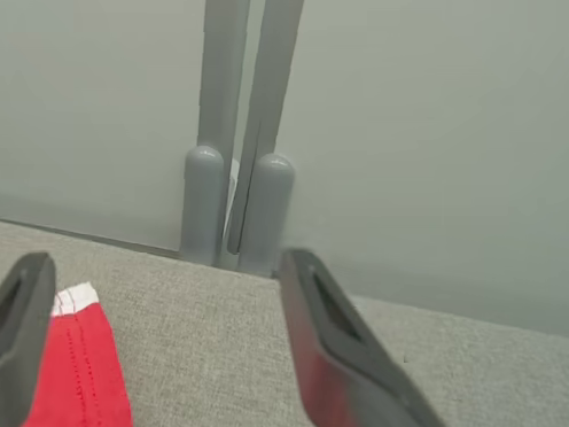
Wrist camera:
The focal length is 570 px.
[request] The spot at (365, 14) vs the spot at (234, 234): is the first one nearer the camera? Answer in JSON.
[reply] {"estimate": true}
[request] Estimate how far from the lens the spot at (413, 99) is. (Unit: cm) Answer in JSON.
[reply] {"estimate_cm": 51.7}
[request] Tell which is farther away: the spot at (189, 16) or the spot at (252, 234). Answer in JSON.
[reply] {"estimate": "spot at (252, 234)"}
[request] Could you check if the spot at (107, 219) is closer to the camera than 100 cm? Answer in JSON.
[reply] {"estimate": true}
